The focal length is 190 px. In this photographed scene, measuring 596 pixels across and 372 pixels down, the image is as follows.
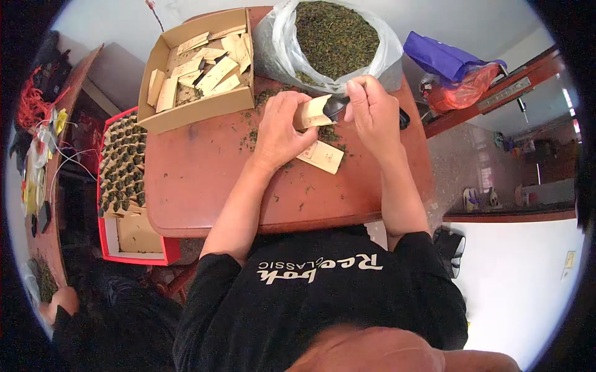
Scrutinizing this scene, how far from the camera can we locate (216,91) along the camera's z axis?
0.377 meters

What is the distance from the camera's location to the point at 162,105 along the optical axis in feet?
1.168

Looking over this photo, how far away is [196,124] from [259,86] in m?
0.172

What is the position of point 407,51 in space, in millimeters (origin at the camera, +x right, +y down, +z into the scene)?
(373, -457, 450)

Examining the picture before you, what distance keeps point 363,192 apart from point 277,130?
23.1 centimetres

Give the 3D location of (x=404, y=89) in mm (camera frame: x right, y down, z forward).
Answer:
(323, -290, 460)

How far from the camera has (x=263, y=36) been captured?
0.334 meters

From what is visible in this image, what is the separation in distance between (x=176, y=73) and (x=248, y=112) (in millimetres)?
263

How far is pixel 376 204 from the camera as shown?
40.6 cm

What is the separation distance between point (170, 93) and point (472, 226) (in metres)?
2.082

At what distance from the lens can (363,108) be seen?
22.3 centimetres

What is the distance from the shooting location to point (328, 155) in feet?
1.276

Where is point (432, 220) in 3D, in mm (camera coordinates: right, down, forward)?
(1138, 299, 1303)

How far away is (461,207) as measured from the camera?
1.339 m

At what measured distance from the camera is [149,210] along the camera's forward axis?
1.183 ft

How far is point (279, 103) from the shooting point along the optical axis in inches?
11.42

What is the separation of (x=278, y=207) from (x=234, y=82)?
29.3 cm

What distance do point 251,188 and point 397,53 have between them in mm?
419
